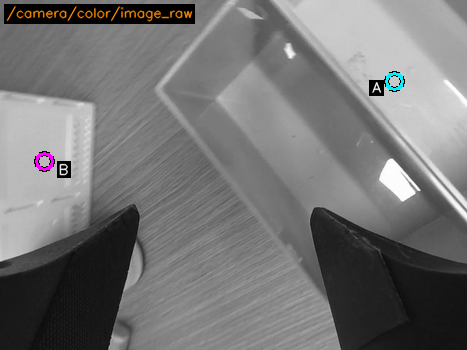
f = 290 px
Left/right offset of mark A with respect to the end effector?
right: 0.104 m
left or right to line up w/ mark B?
left
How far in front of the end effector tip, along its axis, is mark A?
0.076 m
